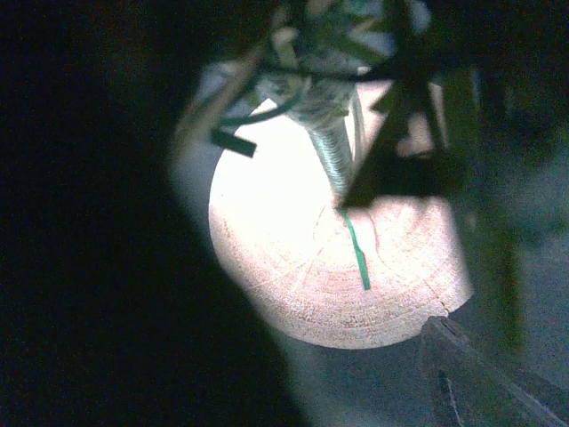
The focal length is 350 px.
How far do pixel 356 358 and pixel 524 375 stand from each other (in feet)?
0.29

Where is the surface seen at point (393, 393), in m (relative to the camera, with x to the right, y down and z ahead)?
(0.044, 0.070, 0.136)

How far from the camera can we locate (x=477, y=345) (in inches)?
2.84

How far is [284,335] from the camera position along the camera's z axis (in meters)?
0.15

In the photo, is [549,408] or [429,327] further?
[429,327]

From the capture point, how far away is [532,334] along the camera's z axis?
0.419ft

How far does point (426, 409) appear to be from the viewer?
0.13 m

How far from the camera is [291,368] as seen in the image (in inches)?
5.90

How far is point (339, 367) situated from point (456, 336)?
7.8cm

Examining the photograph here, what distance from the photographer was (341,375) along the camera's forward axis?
0.14m

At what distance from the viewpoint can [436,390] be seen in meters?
0.08

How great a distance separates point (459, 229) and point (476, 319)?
0.119 ft

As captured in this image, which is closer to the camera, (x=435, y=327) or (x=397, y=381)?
(x=435, y=327)

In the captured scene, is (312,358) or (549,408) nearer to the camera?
(549,408)

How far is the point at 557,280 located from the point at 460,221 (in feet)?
0.13

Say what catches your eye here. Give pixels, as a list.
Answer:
- wire trunk (331,156)

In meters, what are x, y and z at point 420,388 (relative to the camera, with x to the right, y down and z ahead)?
(0.054, 0.067, 0.134)

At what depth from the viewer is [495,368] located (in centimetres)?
6.3
